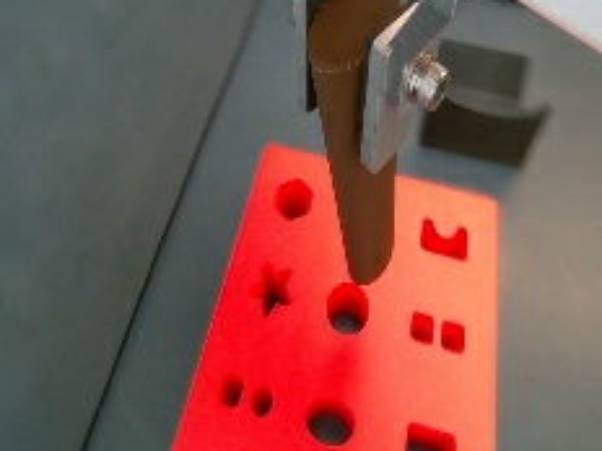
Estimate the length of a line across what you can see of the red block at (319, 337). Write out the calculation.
Actual size ~ 22.5 cm
Edges: (216, 313), (494, 380)
Size in the image = sqrt((494 - 216)**2 + (380 - 313)**2) = 286 px
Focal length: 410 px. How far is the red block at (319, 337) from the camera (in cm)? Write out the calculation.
Distance = focal length * actual size / size in the image = 410 * 22.5 / 286 = 32.3 cm
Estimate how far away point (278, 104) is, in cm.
49.9
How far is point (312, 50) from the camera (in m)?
0.124
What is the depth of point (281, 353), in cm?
32.4
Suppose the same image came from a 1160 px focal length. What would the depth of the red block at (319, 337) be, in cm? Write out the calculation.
Distance = focal length * actual size / size in the image = 1160 * 22.5 / 286 = 91.3 cm
